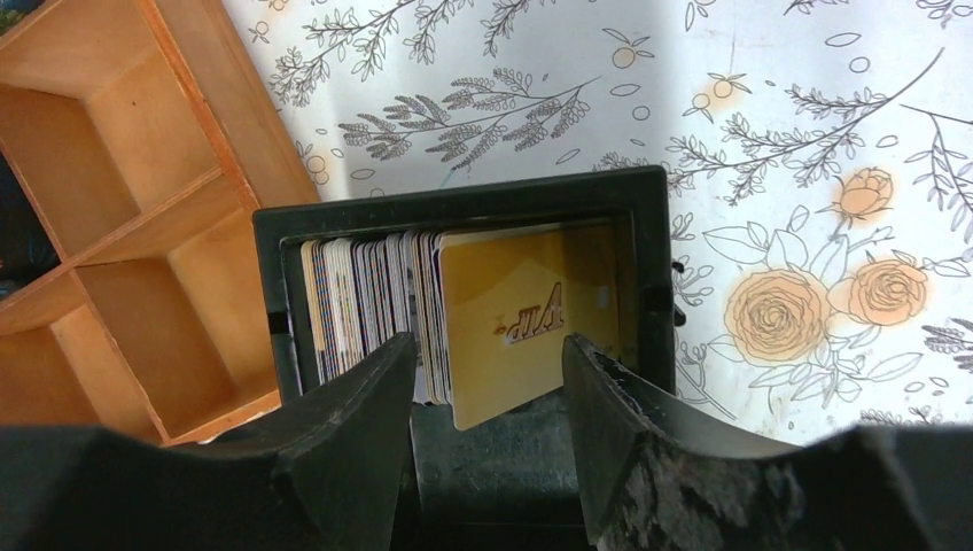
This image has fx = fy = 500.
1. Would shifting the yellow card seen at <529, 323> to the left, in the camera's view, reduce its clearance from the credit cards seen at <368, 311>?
yes
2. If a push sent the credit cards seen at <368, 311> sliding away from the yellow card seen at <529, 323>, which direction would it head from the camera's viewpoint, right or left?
left
